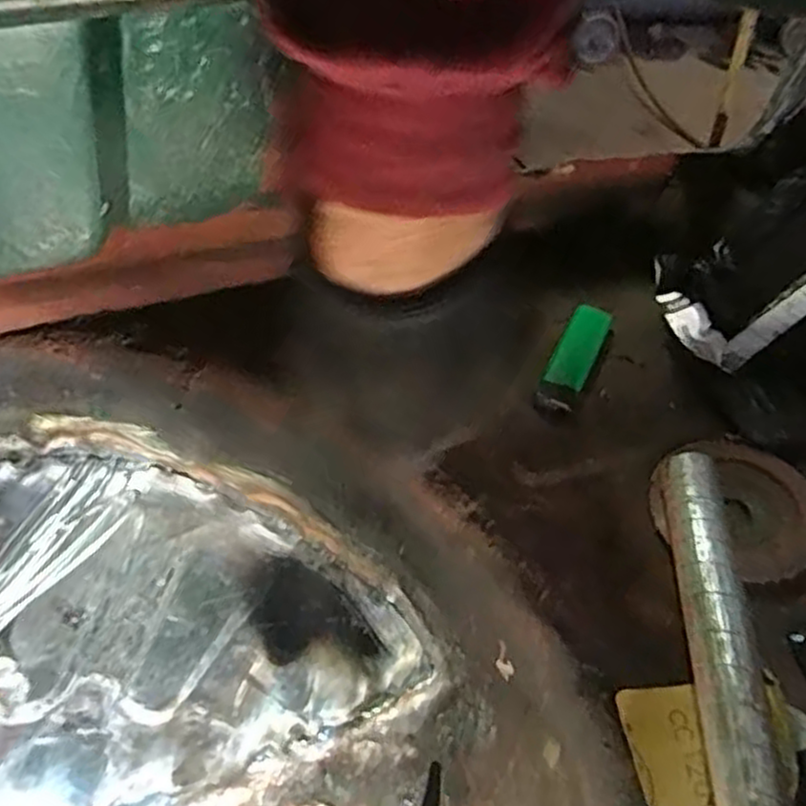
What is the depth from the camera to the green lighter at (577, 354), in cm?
43.8
